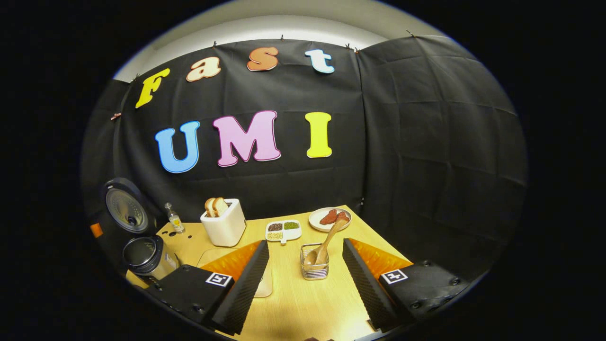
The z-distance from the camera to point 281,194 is 87.2 cm.
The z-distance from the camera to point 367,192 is 105.9 cm.
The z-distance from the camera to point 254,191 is 81.6 cm.
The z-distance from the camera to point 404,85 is 61.0 cm.
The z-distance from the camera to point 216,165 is 71.5 cm.
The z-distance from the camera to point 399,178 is 80.3 cm.
